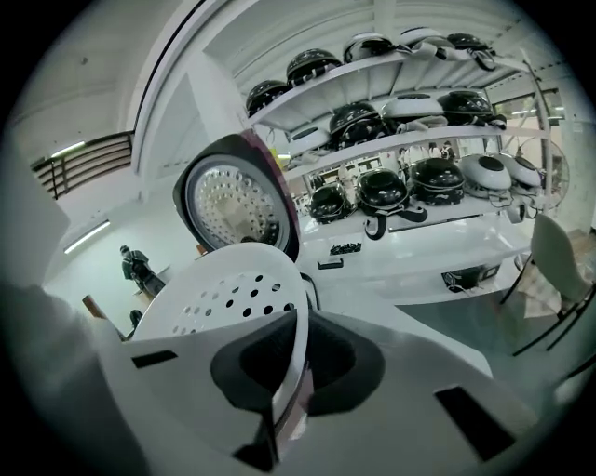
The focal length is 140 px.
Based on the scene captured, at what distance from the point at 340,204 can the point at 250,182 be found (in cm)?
89.3

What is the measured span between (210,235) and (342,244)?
2.917ft

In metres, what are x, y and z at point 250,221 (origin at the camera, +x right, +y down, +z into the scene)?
(-0.093, -0.040, 0.257)

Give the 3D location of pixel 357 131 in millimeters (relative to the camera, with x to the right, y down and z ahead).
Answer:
(274, -536, 547)

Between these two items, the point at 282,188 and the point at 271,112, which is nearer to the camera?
the point at 282,188

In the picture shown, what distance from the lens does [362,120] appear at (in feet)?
1.696

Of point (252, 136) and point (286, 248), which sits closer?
point (252, 136)

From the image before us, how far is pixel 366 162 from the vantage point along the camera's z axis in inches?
192.57

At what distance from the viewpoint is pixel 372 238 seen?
2.355ft

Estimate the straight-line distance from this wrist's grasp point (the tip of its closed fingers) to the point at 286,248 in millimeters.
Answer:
162

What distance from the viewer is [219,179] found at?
0.705ft

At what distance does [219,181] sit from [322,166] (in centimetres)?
63.7

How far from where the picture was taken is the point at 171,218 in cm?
309.1

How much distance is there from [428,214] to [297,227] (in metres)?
0.826

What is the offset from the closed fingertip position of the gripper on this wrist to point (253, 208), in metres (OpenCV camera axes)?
(-0.074, -0.113, 0.131)

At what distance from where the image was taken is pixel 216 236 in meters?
0.302

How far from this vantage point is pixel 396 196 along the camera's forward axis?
0.713 metres

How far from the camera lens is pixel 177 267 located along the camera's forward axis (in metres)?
3.097

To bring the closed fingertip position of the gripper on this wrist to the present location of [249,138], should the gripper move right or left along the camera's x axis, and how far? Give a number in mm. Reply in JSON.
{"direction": "left", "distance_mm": 60}

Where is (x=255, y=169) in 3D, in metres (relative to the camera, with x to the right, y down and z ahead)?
(-0.064, -0.106, 0.185)

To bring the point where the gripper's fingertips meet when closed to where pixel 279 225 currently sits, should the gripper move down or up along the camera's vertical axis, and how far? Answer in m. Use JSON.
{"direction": "up", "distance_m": 0.083}

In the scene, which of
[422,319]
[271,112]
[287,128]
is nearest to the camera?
[271,112]

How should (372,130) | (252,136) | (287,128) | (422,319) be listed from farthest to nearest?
(287,128) → (422,319) → (372,130) → (252,136)

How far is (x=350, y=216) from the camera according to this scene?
0.988 m

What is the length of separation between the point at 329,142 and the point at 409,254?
0.944 meters

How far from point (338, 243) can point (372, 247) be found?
257 millimetres

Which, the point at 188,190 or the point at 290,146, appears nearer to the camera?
the point at 188,190
